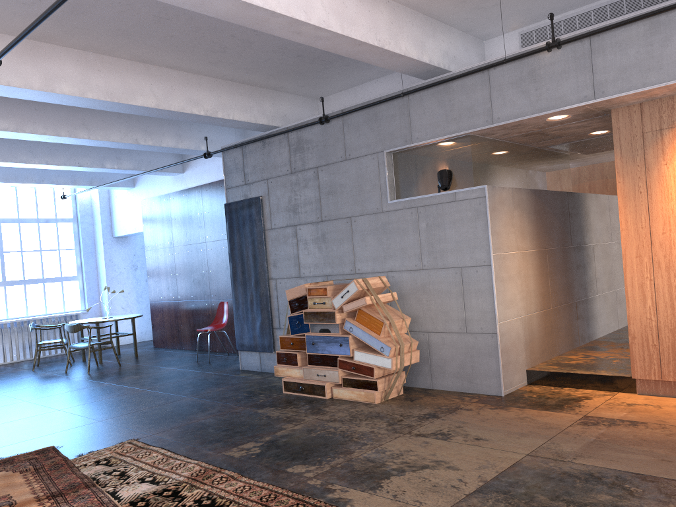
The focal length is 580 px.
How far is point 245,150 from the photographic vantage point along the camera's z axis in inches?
331

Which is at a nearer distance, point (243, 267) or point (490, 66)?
point (490, 66)

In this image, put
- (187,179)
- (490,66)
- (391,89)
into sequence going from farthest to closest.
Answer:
1. (187,179)
2. (391,89)
3. (490,66)

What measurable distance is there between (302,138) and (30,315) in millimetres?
8514

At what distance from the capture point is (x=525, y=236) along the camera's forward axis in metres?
6.48

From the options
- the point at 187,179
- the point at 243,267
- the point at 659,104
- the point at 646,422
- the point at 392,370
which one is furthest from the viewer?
the point at 187,179

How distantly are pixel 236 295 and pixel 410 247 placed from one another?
3288mm

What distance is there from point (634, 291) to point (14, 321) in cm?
1173

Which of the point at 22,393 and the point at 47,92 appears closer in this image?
the point at 47,92

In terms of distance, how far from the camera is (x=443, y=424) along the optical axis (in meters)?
5.13

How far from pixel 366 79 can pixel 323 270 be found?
2.74 meters

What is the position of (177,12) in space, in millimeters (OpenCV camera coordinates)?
(-1749, -2393, 5521)

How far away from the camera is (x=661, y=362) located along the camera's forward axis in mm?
5365

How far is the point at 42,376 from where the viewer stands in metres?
9.77

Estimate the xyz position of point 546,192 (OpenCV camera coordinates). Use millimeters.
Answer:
(2196, -881, 6977)

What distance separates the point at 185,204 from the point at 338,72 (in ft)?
16.6

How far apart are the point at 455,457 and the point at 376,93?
5406 mm

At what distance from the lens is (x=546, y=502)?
340 cm

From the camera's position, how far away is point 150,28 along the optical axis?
19.0 feet

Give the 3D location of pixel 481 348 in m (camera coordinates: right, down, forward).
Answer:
(1.23, 0.85, 6.05)

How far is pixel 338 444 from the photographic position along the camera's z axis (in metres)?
4.80

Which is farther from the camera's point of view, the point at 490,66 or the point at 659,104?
the point at 490,66

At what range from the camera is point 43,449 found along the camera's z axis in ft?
17.3
